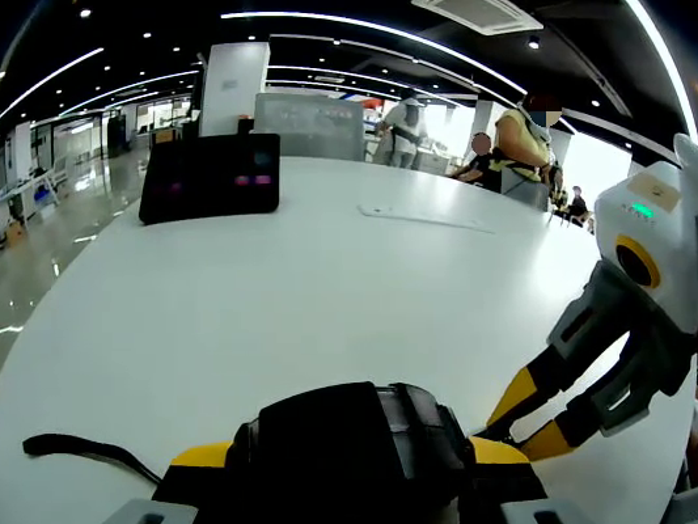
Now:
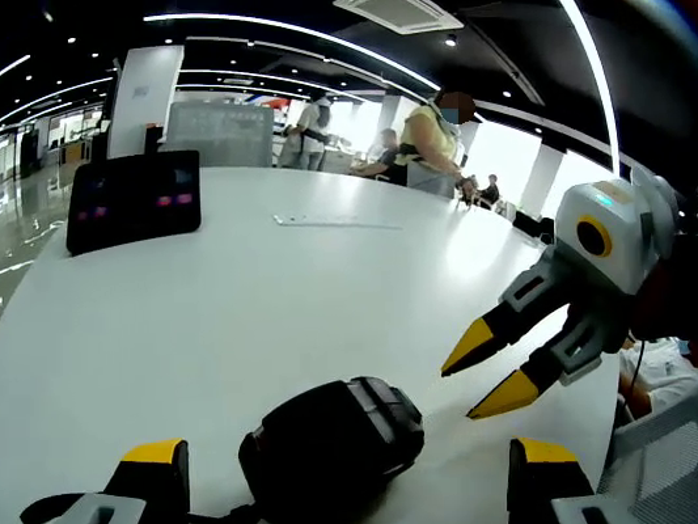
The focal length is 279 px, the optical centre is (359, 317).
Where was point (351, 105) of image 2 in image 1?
[445, 109]
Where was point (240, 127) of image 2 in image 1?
[334, 124]
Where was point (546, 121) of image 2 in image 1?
[635, 135]
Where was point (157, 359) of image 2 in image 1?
[204, 331]
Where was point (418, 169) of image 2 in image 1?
[512, 176]
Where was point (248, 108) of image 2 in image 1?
[339, 104]
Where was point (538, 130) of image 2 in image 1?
[628, 145]
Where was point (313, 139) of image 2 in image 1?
[405, 139]
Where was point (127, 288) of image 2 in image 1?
[191, 260]
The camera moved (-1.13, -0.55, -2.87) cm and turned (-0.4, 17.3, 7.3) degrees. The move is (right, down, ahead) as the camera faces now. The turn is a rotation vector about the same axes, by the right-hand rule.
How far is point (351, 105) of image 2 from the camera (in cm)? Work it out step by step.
Same point in image 1: (445, 109)
Lens distortion: too large to triangulate
Depth by eye ≈ 521.3 cm
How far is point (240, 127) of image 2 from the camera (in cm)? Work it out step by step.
Same point in image 1: (334, 124)
Lens distortion: too large to triangulate
Depth by eye ≈ 84.1 cm
